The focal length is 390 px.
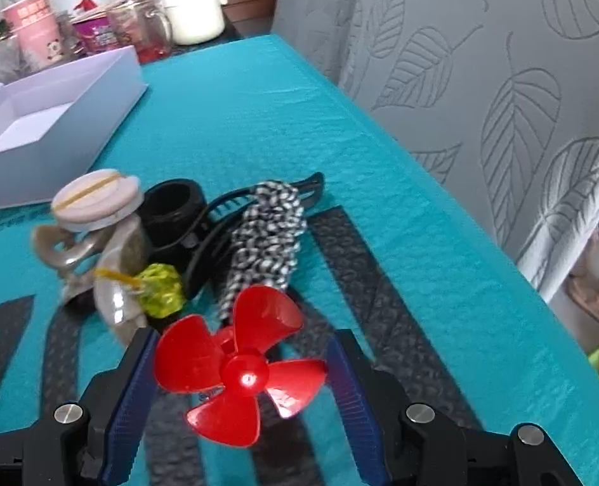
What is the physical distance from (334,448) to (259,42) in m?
0.471

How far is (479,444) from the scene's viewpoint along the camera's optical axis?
0.071 m

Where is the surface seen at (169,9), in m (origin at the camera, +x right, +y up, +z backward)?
(-0.191, 0.366, -0.504)

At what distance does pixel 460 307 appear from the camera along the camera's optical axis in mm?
169

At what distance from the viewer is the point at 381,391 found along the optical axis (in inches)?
3.42

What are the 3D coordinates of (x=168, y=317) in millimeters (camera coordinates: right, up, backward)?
(-66, -38, -187)

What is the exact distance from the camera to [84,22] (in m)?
0.474

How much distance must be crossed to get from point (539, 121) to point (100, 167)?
38.5 centimetres

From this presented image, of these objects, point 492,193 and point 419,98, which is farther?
point 419,98

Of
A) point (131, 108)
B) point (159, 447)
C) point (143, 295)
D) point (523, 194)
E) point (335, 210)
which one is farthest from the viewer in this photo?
point (131, 108)

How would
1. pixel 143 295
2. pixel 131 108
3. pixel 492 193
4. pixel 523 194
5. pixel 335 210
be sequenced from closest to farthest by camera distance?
pixel 143 295, pixel 335 210, pixel 523 194, pixel 492 193, pixel 131 108

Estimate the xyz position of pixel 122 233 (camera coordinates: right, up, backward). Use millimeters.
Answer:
(-90, 5, -185)

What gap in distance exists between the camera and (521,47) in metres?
0.284

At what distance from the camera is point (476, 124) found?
343 millimetres

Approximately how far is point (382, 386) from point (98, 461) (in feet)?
0.215

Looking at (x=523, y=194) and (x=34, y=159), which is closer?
(x=34, y=159)

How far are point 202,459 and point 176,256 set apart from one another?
0.336 feet

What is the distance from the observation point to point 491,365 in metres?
0.144

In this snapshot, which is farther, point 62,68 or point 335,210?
point 62,68

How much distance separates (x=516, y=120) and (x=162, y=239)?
1.014 feet

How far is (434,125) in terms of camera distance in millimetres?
389

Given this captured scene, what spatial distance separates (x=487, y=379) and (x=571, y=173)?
0.219 meters

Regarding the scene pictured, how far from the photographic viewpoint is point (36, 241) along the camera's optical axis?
0.166 meters
